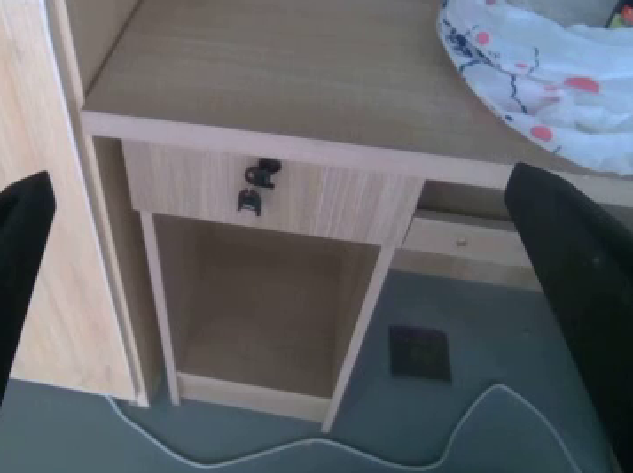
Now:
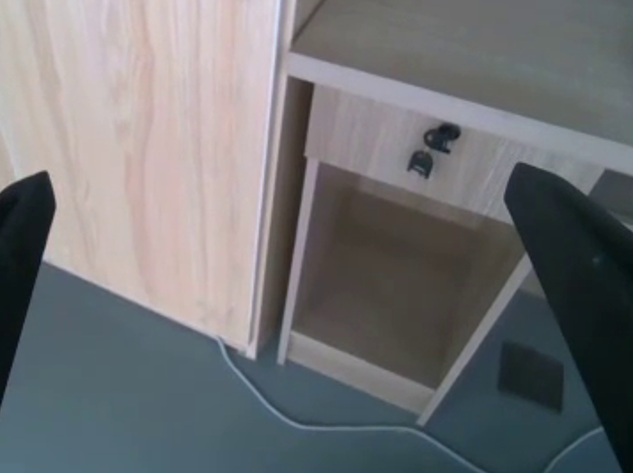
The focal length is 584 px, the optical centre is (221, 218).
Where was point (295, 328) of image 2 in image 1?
[180, 370]
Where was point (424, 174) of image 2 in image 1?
[255, 210]
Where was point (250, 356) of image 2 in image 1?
[143, 405]
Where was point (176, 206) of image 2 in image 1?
hidden
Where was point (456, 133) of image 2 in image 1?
[276, 167]
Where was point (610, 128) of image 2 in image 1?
[420, 138]
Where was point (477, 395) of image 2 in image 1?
[373, 387]
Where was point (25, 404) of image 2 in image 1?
out of view
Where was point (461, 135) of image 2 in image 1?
[282, 168]
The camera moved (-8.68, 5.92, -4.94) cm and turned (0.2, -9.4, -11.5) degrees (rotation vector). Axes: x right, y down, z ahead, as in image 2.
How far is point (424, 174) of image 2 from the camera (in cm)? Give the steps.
Same point in image 1: (255, 210)
Lens distortion: small
Corrected for the turn = (255, 210) rotated by (-0.2, 9.4, 11.5) degrees = (353, 229)
Parallax in x = 353 − 424 = -71 px
Pixels from centre = 353 − 221 = 132 px
Depth = (focal length × move right − pixels from centre × move ahead) ÷ parallax = (584 × (-8.68) − 132 × (-4.94)) ÷ (-71) = (-5069.12 − (-652.08)) ÷ (-71) = -4417.04 ÷ (-71) = 62.2 cm
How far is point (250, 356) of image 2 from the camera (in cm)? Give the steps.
Same point in image 1: (143, 405)
Lens distortion: small
Corrected for the turn = (143, 405) rotated by (-0.2, 9.4, 11.5) degrees = (203, 395)
Parallax in x = 203 − 250 = -47 px
Pixels from centre = 203 − 221 = -18 px
Depth = (focal length × move right − pixels from centre × move ahead) ÷ parallax = (584 × (-8.68) − (-18) × (-4.94)) ÷ (-47) = (-5069.12 − 88.92) ÷ (-47) = -5158.04 ÷ (-47) = 109.7 cm
